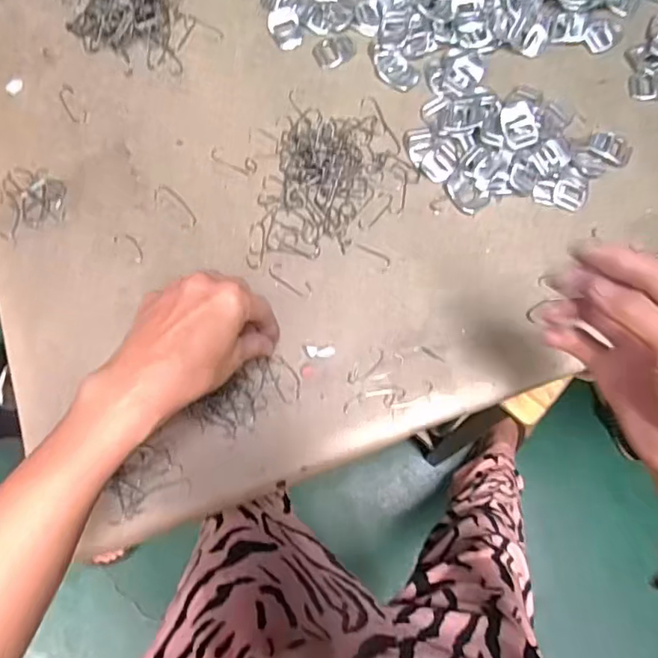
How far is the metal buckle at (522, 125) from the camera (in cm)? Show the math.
Edge pixels: (512, 103), (529, 146)
Real size ~ 4.0 cm
Apparent size = sqrt((529 - 512)**2 + (146 - 103)**2) = 46 px
Focal length ~ 550 px
Distance = focal length * real size / apparent size = 550 * 4.0 / 46 = 47.8 cm
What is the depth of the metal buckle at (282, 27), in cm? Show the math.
Edge pixels: (285, 6), (285, 50)
Real size ~ 4.3 cm
Apparent size = 50 - 6 = 44 px
Distance = focal length * real size / apparent size = 550 * 4.3 / 44 = 53.8 cm
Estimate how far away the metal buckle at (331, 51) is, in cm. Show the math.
Edge pixels: (315, 60), (352, 41)
Real size ~ 3.9 cm
Apparent size = sqrt((352 - 315)**2 + (60 - 41)**2) = 42 px
Distance = focal length * real size / apparent size = 550 * 3.9 / 42 = 51.1 cm
